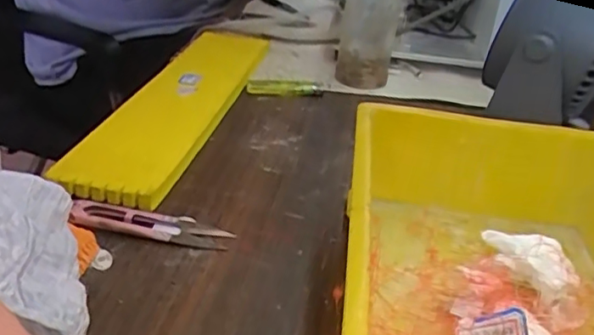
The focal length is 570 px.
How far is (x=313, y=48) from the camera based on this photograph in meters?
0.640

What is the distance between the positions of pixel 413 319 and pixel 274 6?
0.588 metres

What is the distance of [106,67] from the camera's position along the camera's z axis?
0.800m

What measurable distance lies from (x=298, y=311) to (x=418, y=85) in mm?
375

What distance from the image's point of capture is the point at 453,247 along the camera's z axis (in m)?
0.375

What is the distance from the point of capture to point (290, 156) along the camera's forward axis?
472mm

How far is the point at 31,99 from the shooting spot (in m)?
0.944

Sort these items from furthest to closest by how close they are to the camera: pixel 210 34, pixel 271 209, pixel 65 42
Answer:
pixel 65 42 > pixel 210 34 > pixel 271 209

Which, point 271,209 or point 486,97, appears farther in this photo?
point 486,97

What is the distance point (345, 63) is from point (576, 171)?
1.003ft

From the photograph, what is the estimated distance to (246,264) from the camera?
34.8 cm

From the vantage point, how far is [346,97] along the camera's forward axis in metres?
0.593

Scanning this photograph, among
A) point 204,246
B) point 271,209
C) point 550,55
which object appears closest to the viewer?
point 204,246

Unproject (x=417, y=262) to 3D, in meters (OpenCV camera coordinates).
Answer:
(0.075, 0.059, 0.354)

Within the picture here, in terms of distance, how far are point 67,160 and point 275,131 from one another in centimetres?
17.5

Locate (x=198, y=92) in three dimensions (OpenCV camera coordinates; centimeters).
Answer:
(-9.0, -6.8, 51.9)

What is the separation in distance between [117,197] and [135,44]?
0.499 metres

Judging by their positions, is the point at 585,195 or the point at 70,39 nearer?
the point at 585,195

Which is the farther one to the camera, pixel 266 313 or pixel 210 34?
pixel 210 34

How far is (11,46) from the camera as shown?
0.939m

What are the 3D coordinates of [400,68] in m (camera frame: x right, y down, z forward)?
(0.121, -0.115, 0.665)

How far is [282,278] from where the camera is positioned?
340 millimetres

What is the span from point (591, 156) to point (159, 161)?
291mm
